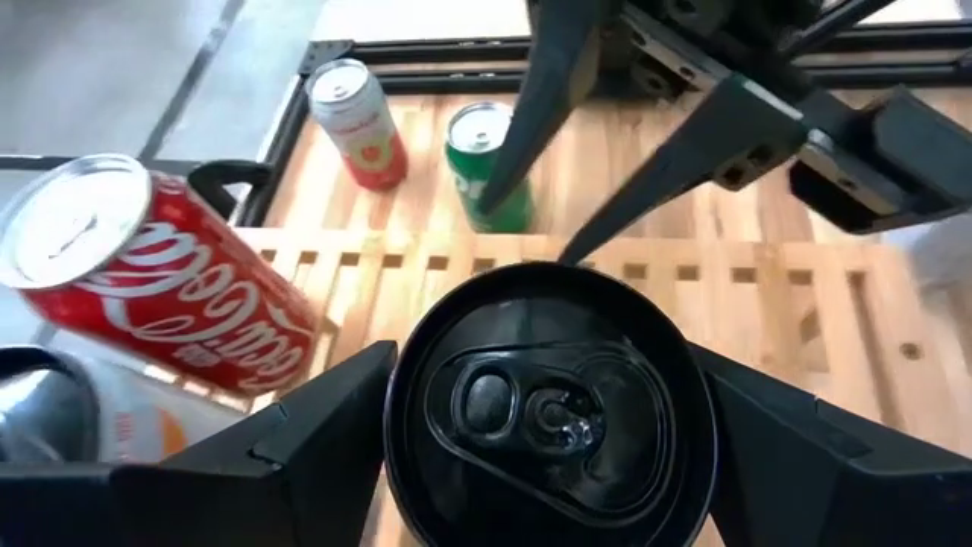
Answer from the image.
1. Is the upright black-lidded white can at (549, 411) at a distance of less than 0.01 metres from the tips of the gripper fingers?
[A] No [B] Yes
[A] No
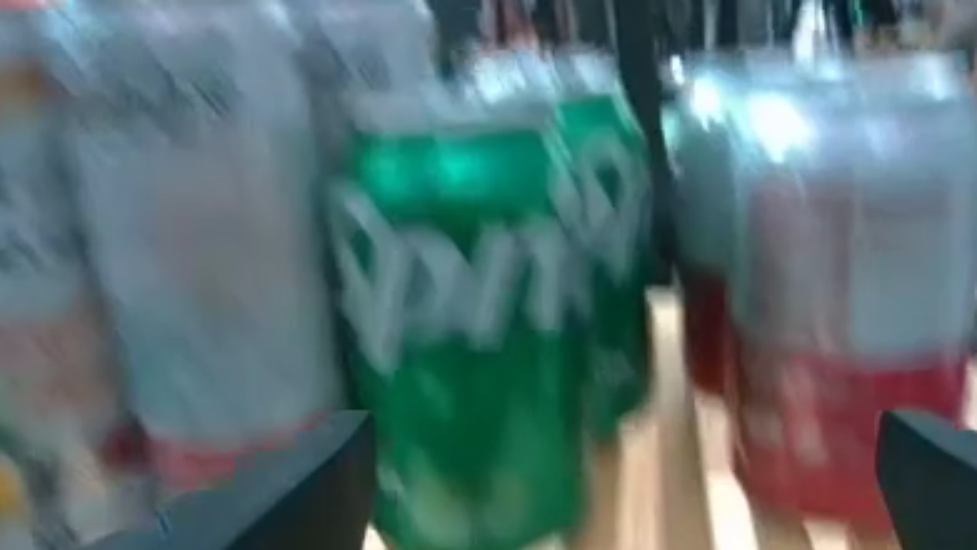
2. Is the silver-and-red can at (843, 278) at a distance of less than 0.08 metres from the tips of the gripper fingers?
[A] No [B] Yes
[A] No
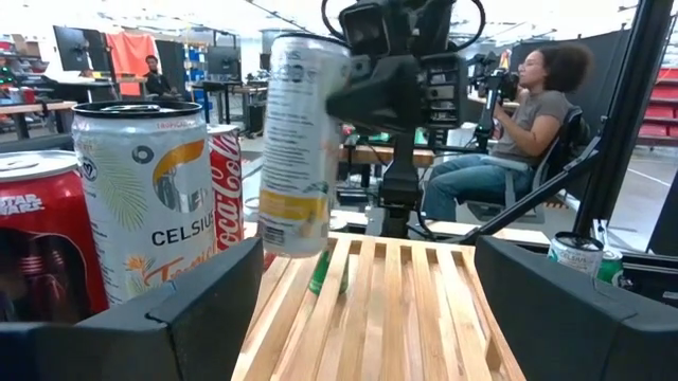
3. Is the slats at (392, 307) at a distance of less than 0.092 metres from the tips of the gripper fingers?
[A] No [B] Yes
[A] No
